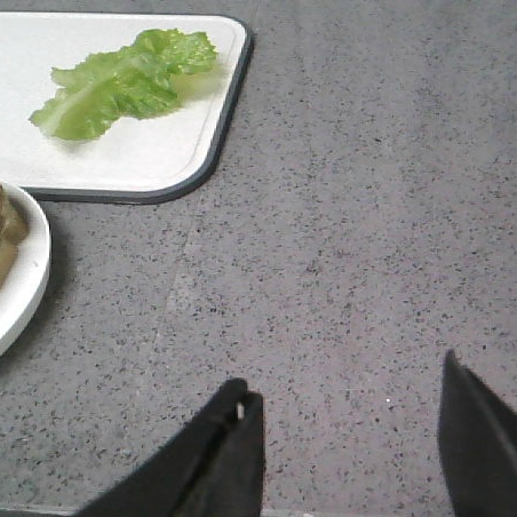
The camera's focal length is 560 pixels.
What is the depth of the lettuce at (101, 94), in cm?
42.6
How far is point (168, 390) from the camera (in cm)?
30.2
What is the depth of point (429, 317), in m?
0.328
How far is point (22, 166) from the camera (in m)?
0.408
